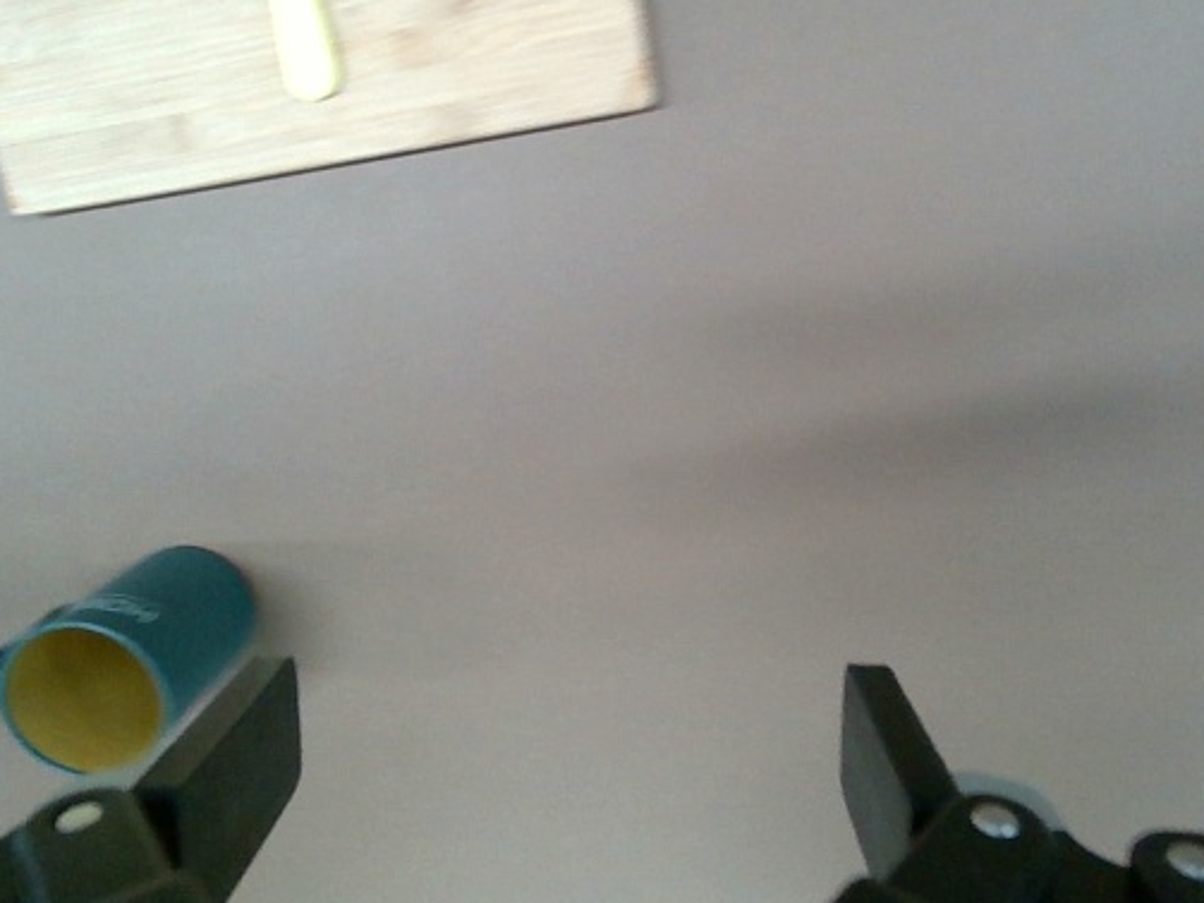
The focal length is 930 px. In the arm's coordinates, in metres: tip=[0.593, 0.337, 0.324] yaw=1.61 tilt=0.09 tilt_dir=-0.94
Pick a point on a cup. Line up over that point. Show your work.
Cup: pixel (96, 683)
Where the gripper would land: (661, 360)
Gap right in the image ≈ -0.291 m
Gap up in the image ≈ -0.162 m
Image right, in the arm's axes = (cos(yaw), sin(yaw)) = (cos(1.61), sin(1.61)) = (-0.039, 0.999)
Image up, in the arm's axes = (-sin(yaw), cos(yaw)) = (-0.999, -0.039)
Move = gap right × image right + gap up × image up = -0.291 × (-0.039, 0.999) + (-0.162) × (-0.999, -0.039) = (0.173, -0.284) m
Goal = tip + move = (0.593, 0.337) + (0.173, -0.284) = (0.766, 0.053) m
Length of the move = √(0.173² + (-0.284)²) = 0.333 m
Already lined up (within 0.02 m)? 0.333 ≥ 0.02, so no
